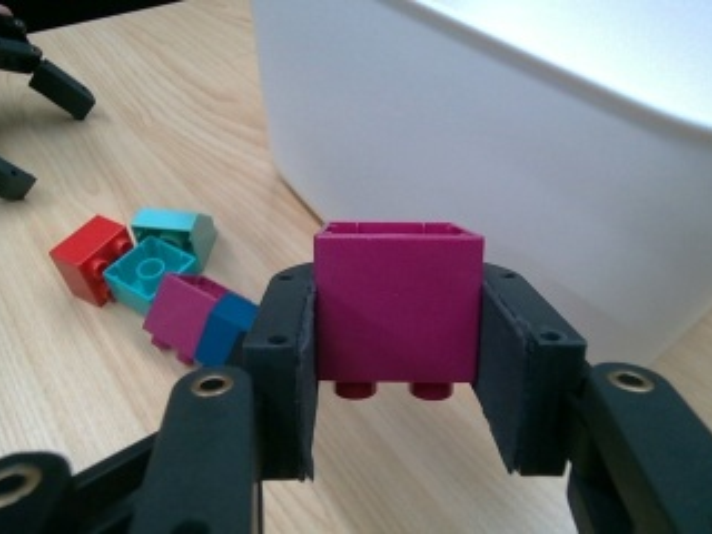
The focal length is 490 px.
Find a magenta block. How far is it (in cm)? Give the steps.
Pixel: (188, 294)
Edge pixels: (164, 347), (198, 277)
Size in the image = √((198 − 164)² + (347 − 277)²) = 78 px
Physical size ≈ 3.6 cm
Distance from the camera = focal length × physical size / size in the image = 490 × 3.6 / 78 = 22.6 cm
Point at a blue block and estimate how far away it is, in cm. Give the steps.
Pixel: (154, 259)
Edge pixels: (117, 299), (177, 247)
Size in the image = √((177 − 117)² + (299 − 247)²) = 79 px
Physical size ≈ 3.9 cm
Distance from the camera = focal length × physical size / size in the image = 490 × 3.9 / 79 = 24.2 cm
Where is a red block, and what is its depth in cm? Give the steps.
Pixel: (99, 243)
Edge pixels: (73, 292), (103, 218)
Size in the image = √((103 − 73)² + (292 − 218)²) = 80 px
Physical size ≈ 3.9 cm
Distance from the camera = focal length × physical size / size in the image = 490 × 3.9 / 80 = 23.9 cm
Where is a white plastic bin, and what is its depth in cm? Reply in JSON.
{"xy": [597, 127], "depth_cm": 11.5}
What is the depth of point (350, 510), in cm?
18.5
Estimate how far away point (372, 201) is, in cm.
22.0
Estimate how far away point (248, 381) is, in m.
0.069
